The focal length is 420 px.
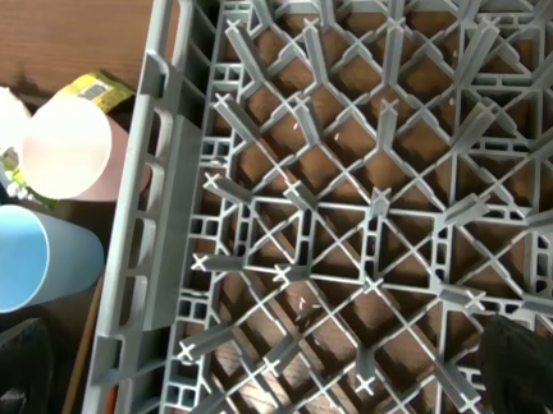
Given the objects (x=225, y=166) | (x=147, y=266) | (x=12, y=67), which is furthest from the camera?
(x=12, y=67)

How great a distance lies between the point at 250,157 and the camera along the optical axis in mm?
352

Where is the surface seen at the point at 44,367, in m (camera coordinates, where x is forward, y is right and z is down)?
(0.083, -0.047, 0.032)

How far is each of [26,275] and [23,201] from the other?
0.095m

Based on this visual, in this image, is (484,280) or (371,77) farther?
(371,77)

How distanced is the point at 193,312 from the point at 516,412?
0.918 ft

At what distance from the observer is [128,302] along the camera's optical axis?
274mm

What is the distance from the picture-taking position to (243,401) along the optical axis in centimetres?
32.7

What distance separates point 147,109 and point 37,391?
22.3 cm

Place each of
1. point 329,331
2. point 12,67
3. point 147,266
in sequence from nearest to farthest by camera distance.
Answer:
point 147,266
point 329,331
point 12,67

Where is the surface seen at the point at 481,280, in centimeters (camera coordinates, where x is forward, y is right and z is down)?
(29.8, 14.6, 5.2)

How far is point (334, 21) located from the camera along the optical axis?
13.35 inches

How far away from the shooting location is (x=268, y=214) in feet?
1.112

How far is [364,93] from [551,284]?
0.192 metres

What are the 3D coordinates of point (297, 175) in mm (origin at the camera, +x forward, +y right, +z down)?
(340, 17, -26)

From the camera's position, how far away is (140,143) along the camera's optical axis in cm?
27.1

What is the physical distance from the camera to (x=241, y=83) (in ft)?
1.154

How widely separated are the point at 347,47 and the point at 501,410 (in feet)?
1.029

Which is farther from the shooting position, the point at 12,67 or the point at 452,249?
the point at 12,67

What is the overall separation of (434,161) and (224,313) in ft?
0.670

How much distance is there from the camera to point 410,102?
0.322 metres

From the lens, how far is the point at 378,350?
31.0 centimetres
